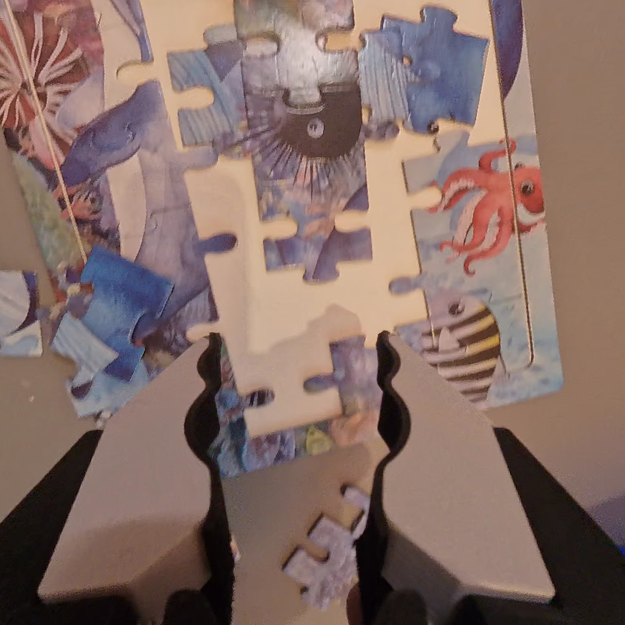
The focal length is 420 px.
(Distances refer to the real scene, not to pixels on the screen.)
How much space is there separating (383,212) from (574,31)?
111 mm

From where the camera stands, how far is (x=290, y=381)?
18.7cm

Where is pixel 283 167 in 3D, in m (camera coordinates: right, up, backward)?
(-0.013, 0.059, -0.187)

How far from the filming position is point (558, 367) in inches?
8.08

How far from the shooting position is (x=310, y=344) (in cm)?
18.9

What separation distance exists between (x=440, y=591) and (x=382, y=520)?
14 millimetres

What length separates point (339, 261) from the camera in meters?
0.19

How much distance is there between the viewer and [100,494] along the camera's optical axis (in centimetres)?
7.0

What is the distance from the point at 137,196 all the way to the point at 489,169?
0.499ft

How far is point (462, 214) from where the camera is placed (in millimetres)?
198

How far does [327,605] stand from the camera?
0.19 m

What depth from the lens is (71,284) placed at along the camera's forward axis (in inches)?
6.84

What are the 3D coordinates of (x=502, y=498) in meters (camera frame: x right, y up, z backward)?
(0.034, -0.034, -0.072)

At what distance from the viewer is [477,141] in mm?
200

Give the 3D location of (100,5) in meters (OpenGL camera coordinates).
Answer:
(-0.081, 0.114, -0.177)

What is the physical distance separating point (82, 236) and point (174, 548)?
0.15 meters
